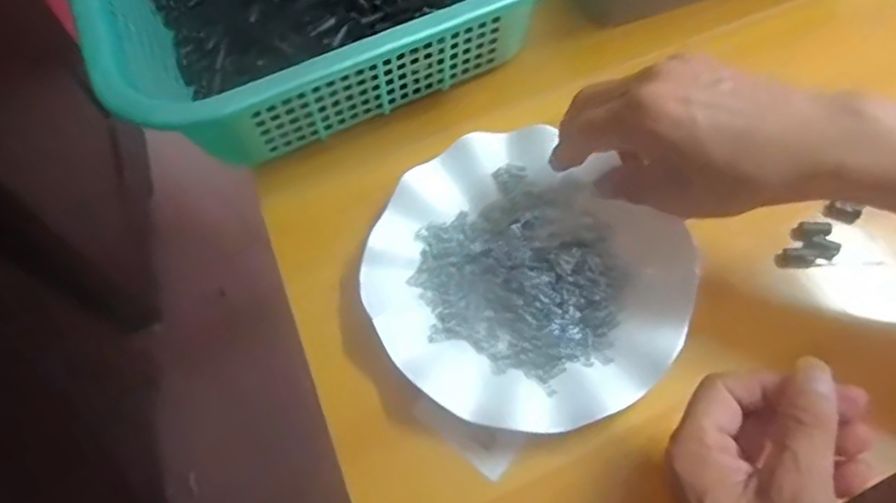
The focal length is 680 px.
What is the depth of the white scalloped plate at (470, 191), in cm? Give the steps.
Endpoints: (360, 279), (698, 279)
True span ≈ 19.9 cm
Span in the image = 698 - 360 = 338 px
Distance from the camera = focal length × true span / span in the image = 680 × 19.9 / 338 = 40.0 cm
